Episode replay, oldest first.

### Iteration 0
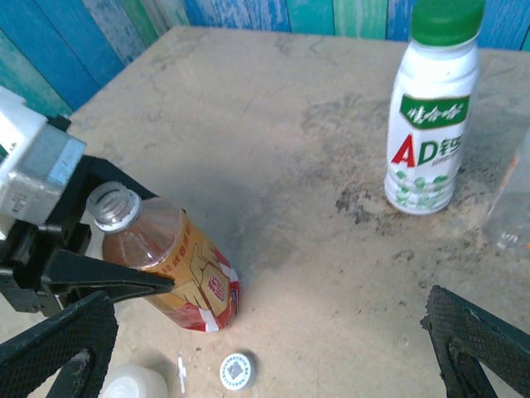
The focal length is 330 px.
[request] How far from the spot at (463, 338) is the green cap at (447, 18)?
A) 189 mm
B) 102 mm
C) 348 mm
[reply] A
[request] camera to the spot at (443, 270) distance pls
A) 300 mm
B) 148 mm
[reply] A
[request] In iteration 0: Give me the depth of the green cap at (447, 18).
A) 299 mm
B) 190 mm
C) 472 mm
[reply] B
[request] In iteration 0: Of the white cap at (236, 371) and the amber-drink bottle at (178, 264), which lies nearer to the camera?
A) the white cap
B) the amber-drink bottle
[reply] B

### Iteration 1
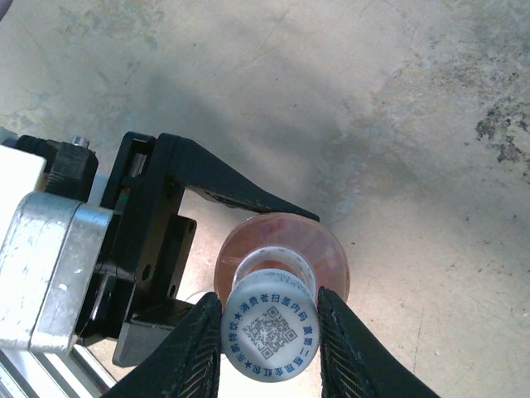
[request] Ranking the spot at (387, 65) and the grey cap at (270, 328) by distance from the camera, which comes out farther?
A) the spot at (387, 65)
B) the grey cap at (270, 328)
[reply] A
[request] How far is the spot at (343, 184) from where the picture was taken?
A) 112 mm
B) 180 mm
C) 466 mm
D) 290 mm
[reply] D

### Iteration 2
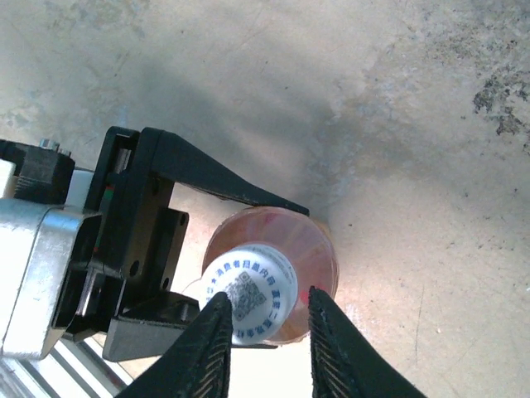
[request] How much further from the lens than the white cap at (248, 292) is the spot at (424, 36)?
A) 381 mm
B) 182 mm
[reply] B
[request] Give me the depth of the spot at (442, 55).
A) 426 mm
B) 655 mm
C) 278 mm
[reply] C

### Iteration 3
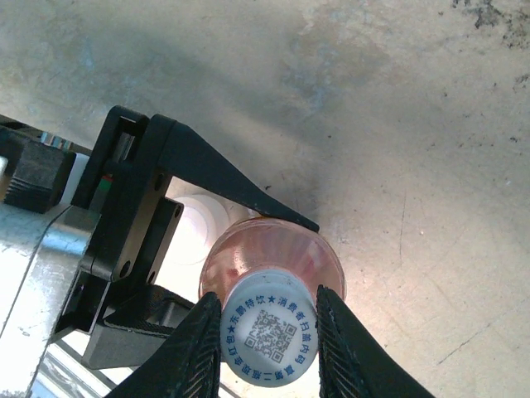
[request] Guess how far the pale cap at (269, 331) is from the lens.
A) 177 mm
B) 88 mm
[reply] B
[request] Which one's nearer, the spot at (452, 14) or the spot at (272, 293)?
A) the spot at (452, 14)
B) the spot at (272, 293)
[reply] B
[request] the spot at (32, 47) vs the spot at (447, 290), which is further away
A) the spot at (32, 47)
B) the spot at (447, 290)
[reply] A

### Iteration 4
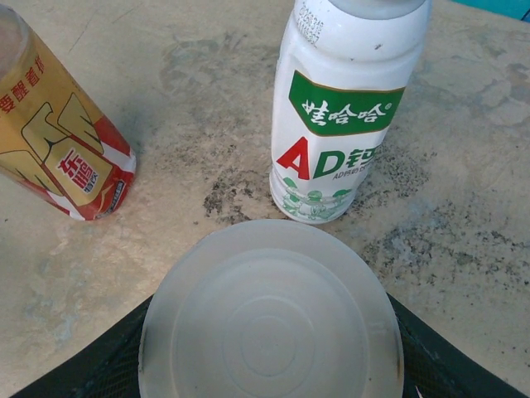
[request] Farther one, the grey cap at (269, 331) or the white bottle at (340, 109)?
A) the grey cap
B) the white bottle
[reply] B
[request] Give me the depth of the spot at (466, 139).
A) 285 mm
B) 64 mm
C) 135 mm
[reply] A
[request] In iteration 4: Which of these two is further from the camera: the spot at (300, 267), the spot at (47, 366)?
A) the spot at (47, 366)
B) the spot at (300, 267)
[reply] A
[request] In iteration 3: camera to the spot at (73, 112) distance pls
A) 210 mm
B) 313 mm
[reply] B
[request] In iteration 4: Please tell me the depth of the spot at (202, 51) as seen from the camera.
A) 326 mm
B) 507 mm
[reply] A
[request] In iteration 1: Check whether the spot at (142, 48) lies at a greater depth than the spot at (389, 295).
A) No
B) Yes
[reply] B
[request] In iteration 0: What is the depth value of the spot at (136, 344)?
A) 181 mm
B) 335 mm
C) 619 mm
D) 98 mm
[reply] B
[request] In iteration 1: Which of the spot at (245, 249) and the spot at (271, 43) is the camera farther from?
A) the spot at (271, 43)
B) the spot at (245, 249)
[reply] A
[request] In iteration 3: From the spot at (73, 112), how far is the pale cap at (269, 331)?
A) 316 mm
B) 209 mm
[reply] A
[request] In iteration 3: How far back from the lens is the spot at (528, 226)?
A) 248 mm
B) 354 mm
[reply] A
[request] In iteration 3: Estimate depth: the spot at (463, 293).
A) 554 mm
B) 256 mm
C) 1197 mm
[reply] B
